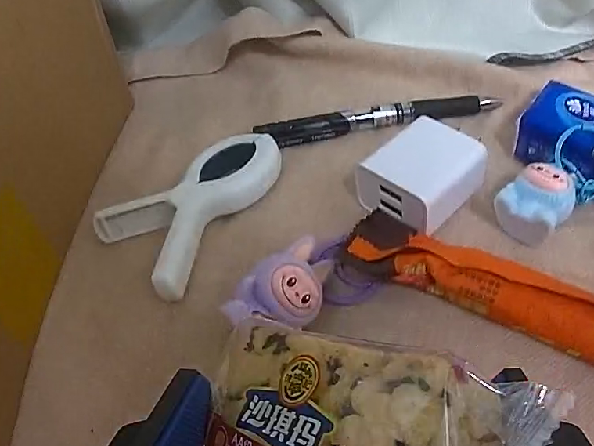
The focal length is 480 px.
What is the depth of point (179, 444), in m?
0.088
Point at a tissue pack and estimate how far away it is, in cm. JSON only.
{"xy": [590, 146], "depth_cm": 18.6}
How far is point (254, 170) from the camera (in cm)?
20.9
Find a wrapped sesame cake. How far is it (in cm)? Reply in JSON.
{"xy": [340, 443], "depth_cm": 8.3}
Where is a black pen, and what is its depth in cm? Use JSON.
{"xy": [380, 114], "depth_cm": 23.8}
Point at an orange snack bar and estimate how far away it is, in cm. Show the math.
Position in the image: (537, 302)
Edge pixels: (528, 336), (553, 276)
Size in the image = √((553 - 528)² + (336 - 276)²) = 65 px
Actual size ≈ 2.2 cm
Distance = focal length · actual size / size in the image = 480 · 2.2 / 65 = 16.2 cm
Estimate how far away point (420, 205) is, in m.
0.178
